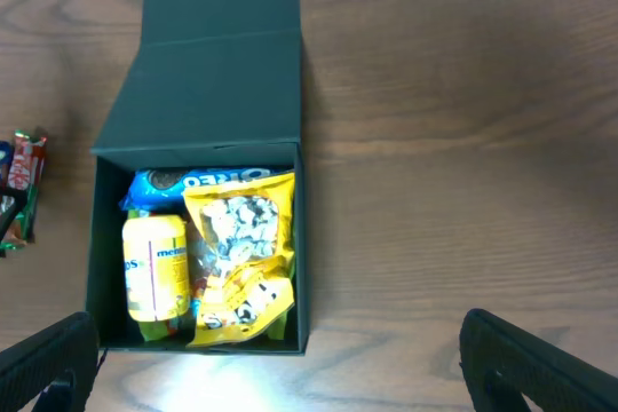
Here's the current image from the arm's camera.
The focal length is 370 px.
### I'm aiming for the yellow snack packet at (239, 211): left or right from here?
left

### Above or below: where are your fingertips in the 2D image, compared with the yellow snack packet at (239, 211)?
below

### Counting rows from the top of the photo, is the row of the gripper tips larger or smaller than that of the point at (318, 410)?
smaller

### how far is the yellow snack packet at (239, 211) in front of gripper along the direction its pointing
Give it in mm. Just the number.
239

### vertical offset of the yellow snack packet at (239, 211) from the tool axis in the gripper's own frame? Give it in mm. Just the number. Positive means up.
-78

